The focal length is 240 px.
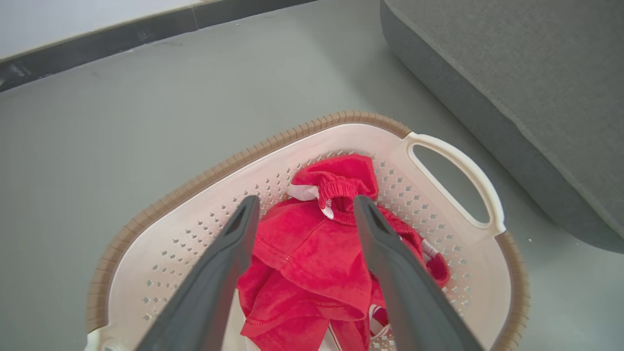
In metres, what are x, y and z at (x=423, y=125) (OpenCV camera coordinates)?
(0.217, -0.119, 0.455)

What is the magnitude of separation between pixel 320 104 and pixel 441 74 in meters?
0.213

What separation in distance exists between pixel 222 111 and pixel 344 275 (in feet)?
1.170

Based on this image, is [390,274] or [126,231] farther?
[126,231]

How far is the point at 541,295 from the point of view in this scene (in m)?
0.347

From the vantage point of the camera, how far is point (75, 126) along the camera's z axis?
0.382m

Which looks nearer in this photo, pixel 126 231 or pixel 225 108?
pixel 126 231

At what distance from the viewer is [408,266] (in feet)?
0.218

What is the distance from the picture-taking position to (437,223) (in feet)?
0.814

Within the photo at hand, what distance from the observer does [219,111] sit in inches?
16.62

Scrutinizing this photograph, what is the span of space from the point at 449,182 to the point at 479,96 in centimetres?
14.2

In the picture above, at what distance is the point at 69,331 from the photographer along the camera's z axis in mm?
272

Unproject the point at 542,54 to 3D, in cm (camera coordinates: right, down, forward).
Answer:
(26.2, -15.0, 25.0)

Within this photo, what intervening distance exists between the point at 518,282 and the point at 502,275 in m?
0.013

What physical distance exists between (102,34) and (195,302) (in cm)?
59.3

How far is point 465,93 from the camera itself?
1.195 ft

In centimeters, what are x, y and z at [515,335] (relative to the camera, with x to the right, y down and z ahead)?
(14.7, 10.7, 16.1)

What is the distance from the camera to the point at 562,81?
246 mm

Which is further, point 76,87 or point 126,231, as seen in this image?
point 76,87

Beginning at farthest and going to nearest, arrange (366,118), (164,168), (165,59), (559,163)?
1. (165,59)
2. (164,168)
3. (559,163)
4. (366,118)

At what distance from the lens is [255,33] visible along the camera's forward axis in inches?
20.07

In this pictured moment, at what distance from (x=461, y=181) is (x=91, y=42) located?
0.721 m

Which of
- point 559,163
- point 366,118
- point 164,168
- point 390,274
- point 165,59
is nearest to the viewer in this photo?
point 390,274
